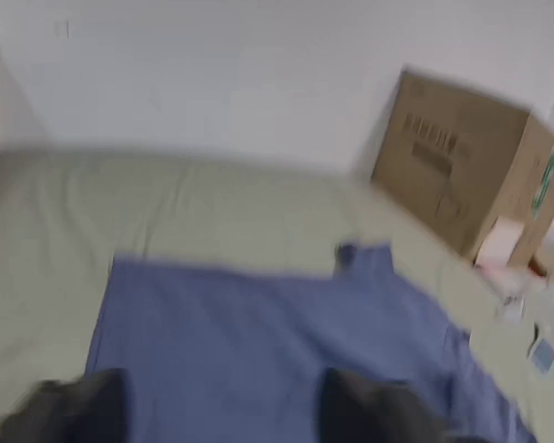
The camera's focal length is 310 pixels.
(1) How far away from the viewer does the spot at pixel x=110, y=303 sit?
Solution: 0.405 m
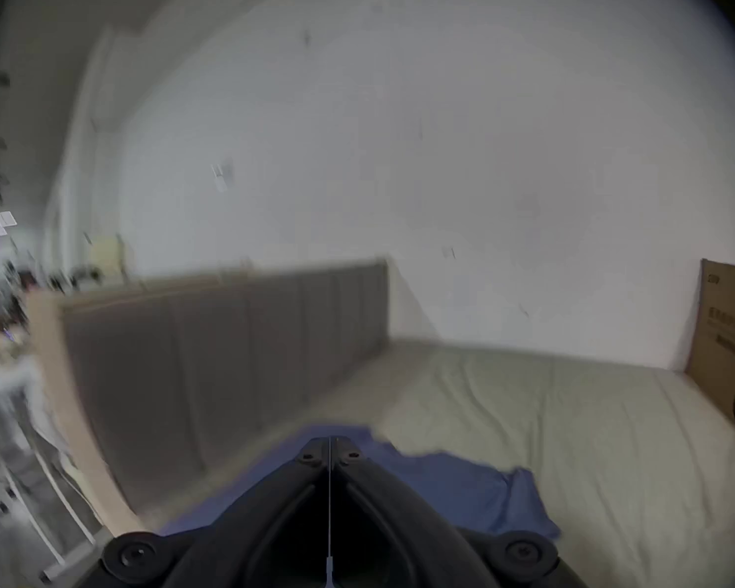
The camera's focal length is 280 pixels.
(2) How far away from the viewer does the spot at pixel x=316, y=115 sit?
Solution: 1.307 m
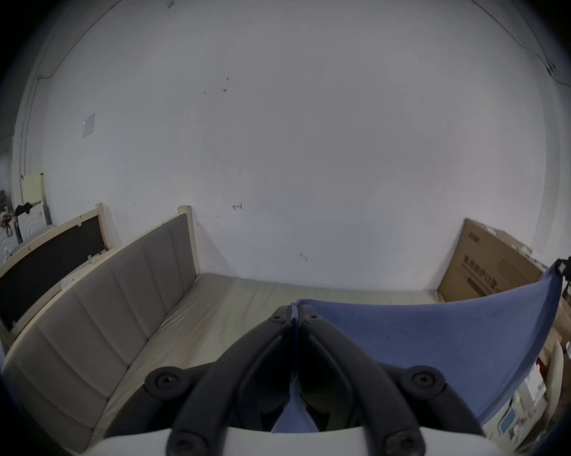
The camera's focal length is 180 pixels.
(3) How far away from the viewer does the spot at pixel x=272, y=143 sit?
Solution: 0.718 m
